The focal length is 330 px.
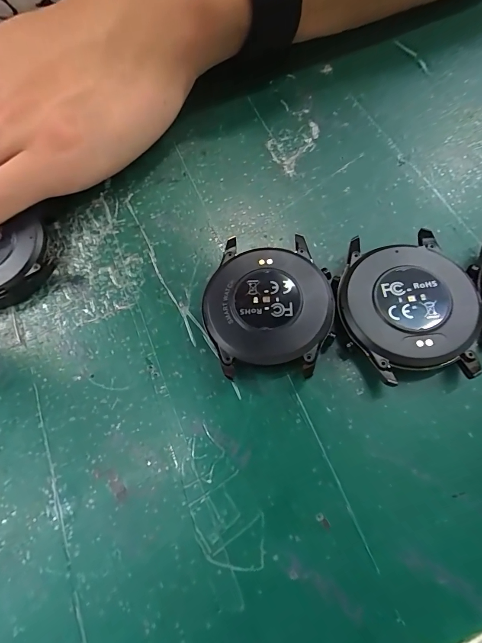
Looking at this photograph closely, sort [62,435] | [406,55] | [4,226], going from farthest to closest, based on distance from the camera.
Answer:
[406,55]
[4,226]
[62,435]

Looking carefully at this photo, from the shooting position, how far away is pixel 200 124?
0.533ft

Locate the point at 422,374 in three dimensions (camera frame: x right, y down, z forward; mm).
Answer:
(58, 17, 107)

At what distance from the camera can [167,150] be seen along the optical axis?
0.160 meters

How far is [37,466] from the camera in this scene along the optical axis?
0.367 ft

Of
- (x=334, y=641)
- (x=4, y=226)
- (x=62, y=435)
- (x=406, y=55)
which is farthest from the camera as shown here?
(x=406, y=55)

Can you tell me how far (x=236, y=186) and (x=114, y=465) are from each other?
0.120 meters

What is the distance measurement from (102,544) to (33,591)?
0.023 meters

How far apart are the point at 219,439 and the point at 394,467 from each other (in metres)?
0.055

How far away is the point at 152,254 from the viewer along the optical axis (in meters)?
0.139

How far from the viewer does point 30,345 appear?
0.129 m

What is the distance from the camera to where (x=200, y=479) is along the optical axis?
0.106m

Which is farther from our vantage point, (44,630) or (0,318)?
(0,318)

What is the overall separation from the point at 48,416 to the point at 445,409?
0.438 feet

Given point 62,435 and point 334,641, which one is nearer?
point 334,641

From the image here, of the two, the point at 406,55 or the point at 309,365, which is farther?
the point at 406,55

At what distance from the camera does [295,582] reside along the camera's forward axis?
9.4 cm

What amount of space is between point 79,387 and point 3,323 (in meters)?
0.045

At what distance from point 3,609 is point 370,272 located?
0.499 ft

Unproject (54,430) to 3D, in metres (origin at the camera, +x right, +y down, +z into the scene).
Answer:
(-0.065, 0.038, 0.116)

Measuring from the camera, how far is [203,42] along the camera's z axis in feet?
0.473

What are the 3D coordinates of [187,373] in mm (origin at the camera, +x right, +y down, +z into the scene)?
(-19, 19, 119)

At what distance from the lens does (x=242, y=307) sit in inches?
4.46
